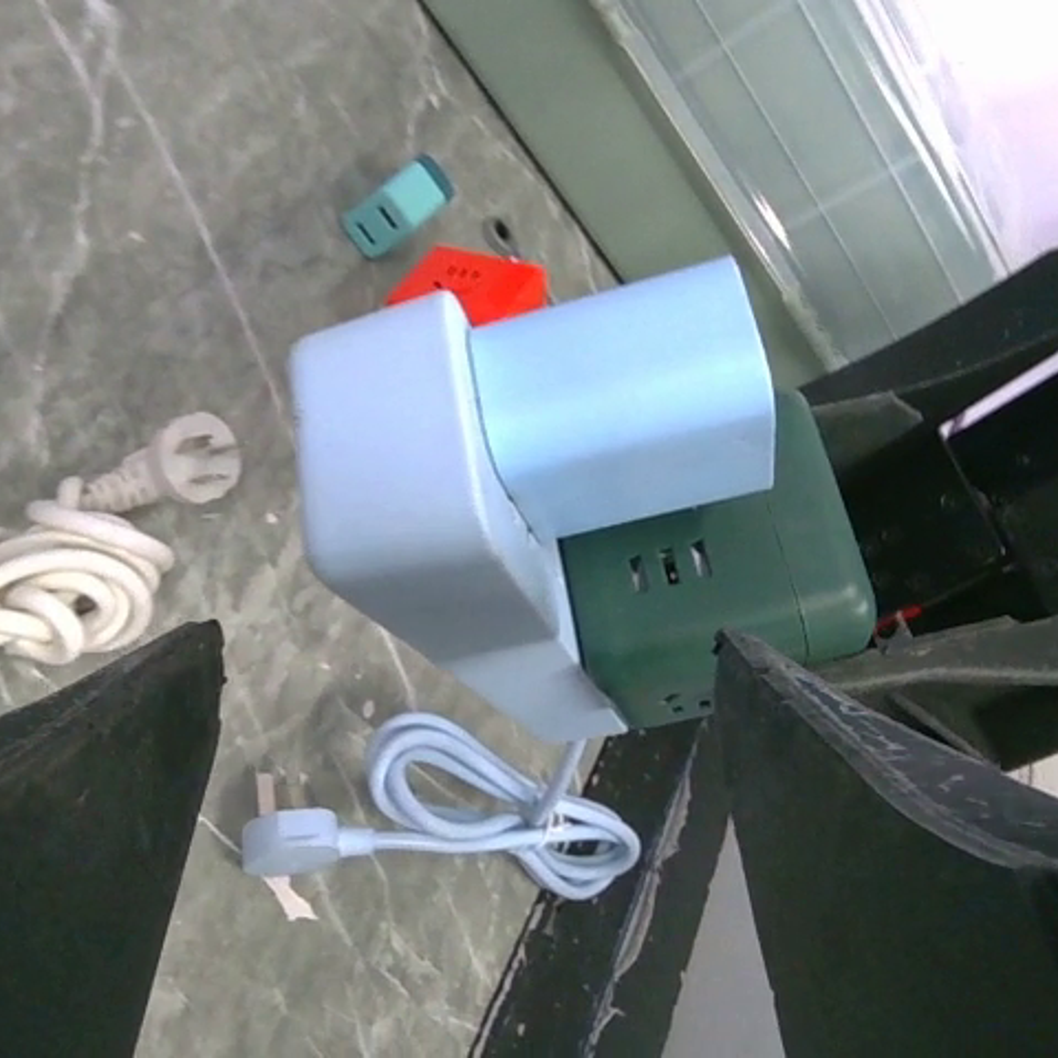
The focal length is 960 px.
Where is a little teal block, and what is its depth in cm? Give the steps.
Position in the image: (400, 208)
Edge pixels: (353, 244), (443, 172)
Size in the image = √((443 - 353)² + (244 - 172)²) = 115 px
True size ≈ 5.8 cm
Distance = focal length · true size / size in the image = 960 · 5.8 / 115 = 48.4 cm
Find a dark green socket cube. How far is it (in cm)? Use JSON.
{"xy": [743, 563], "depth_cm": 18.2}
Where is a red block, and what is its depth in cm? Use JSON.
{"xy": [497, 285], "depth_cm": 45.2}
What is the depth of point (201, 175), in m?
0.434
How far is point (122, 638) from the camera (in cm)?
33.1
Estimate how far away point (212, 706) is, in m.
0.150
